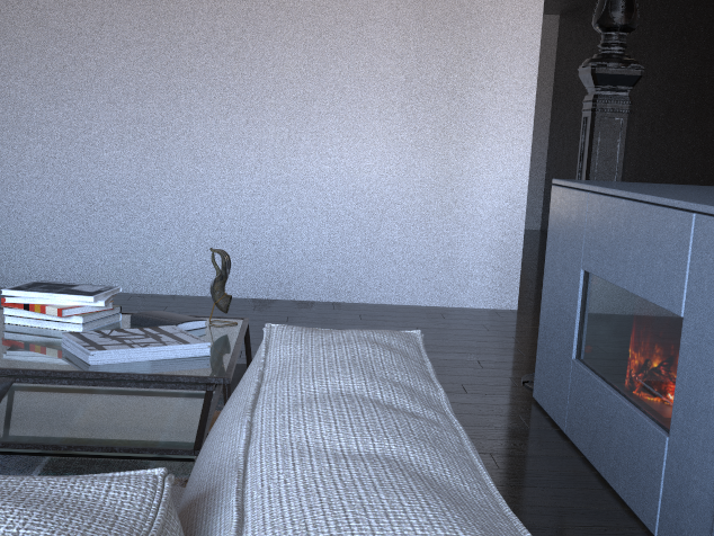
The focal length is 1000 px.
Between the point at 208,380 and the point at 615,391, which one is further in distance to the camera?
the point at 615,391

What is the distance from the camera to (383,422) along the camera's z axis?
104 centimetres

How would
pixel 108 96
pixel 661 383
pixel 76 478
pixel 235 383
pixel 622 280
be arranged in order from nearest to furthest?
1. pixel 76 478
2. pixel 661 383
3. pixel 622 280
4. pixel 235 383
5. pixel 108 96

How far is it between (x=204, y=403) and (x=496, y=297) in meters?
3.85

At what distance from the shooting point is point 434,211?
230 inches

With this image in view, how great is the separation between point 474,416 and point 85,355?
1.66 meters

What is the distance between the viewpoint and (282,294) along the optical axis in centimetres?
586

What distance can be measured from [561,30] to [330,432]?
11.0 m

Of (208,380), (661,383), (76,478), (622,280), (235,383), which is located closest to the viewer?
(76,478)

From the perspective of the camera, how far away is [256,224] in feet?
19.0

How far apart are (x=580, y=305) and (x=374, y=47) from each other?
9.35 ft

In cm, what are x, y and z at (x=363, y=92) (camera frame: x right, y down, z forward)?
(3, -99, 574)

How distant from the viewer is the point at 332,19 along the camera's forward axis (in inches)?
224

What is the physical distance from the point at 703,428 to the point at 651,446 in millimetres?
313

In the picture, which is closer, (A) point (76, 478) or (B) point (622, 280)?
(A) point (76, 478)

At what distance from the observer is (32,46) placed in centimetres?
561

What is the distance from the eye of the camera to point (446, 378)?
410 centimetres

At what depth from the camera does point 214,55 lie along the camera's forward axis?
5.67 metres

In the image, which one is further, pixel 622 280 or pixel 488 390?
pixel 488 390

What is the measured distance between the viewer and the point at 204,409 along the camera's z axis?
7.43 feet

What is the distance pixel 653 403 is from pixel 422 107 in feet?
11.3

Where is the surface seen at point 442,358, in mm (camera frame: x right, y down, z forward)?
(381, 408, 4477)

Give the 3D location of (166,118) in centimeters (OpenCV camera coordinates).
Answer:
(-108, -84, 570)
